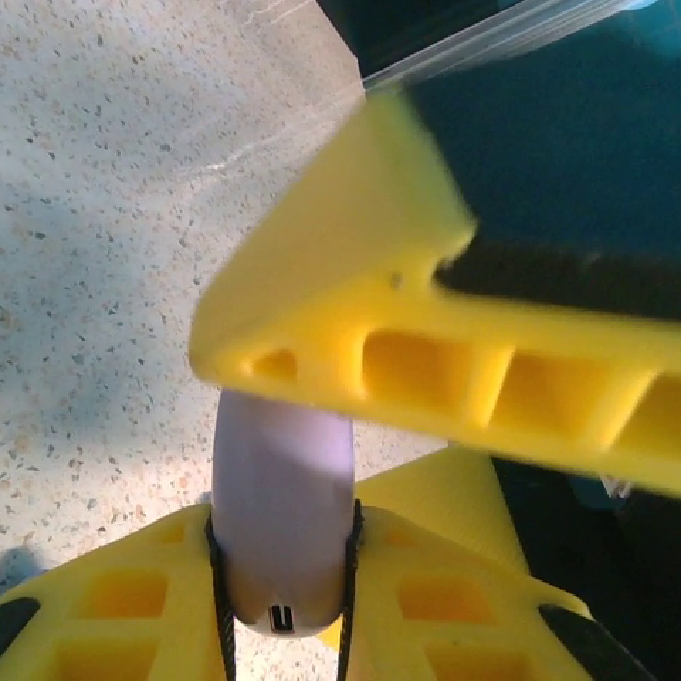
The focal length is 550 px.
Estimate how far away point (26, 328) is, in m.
0.155
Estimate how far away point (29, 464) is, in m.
0.145
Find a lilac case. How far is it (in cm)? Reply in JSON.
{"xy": [283, 491], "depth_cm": 7.5}
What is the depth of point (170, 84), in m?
0.258
